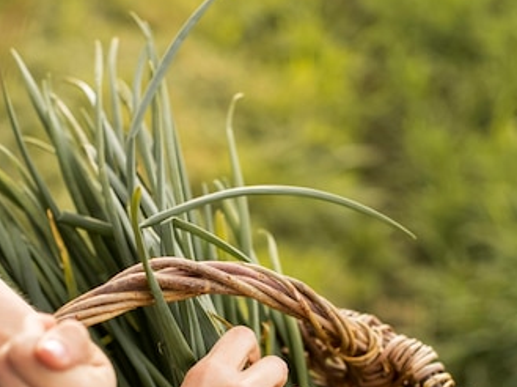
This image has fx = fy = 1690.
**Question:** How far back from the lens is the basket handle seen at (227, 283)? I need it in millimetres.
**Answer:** 1010 millimetres

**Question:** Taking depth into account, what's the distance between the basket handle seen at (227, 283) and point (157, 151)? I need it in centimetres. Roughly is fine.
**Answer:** 19 centimetres

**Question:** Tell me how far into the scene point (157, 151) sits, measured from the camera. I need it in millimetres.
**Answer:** 1167 millimetres

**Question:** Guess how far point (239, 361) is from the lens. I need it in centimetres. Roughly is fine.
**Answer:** 101 centimetres

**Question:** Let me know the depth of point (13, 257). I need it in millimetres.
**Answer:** 1156 millimetres

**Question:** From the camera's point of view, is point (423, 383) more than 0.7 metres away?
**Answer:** yes

